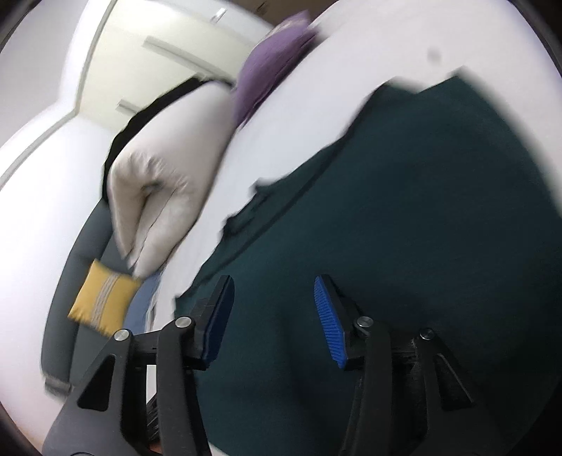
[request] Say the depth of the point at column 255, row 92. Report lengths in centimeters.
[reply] Roughly 58.4 cm
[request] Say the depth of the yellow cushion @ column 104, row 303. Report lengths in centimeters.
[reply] Roughly 95.9 cm
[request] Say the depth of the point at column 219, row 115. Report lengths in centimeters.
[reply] Roughly 77.9 cm
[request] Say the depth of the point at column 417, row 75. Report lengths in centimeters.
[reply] Roughly 12.6 cm
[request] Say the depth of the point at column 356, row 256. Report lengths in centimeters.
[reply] Roughly 12.8 cm
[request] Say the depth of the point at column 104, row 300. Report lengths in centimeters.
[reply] Roughly 96.9 cm
